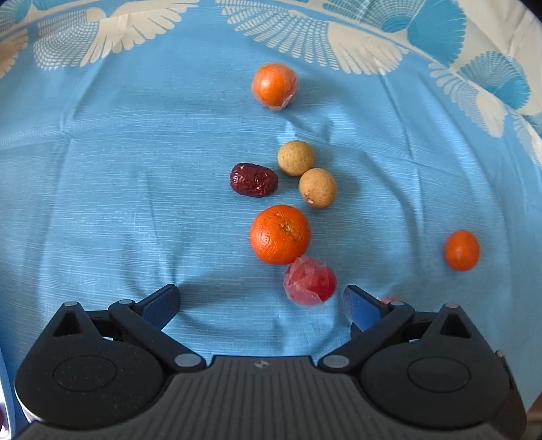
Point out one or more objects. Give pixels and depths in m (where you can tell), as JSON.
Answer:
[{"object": "red wrapped fruit", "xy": [310, 281], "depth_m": 0.138}, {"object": "pale plate", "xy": [4, 382]}, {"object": "red date", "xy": [254, 179], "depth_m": 0.161}, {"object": "small orange", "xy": [461, 249], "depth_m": 0.166}]

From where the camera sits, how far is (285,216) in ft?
0.480

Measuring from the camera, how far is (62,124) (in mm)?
162

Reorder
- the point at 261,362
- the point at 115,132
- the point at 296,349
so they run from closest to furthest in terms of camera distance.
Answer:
the point at 261,362 < the point at 296,349 < the point at 115,132

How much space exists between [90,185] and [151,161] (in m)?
0.052

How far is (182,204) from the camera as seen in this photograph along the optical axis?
162 millimetres

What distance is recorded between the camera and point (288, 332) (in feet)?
0.486

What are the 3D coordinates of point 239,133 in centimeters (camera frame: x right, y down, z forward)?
(-1.9, -7.0, 18.3)

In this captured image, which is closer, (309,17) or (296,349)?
(296,349)

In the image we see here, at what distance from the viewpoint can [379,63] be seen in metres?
0.247

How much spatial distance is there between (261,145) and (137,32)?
227 mm

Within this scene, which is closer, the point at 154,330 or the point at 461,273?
the point at 154,330

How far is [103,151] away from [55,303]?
0.395 feet

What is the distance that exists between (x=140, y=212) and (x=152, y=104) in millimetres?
97

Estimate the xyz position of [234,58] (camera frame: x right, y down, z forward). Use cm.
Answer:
(-2.8, -16.5, 20.8)

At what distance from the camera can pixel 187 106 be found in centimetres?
18.4

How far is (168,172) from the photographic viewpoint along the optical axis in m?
0.166

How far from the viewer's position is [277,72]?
16.9cm
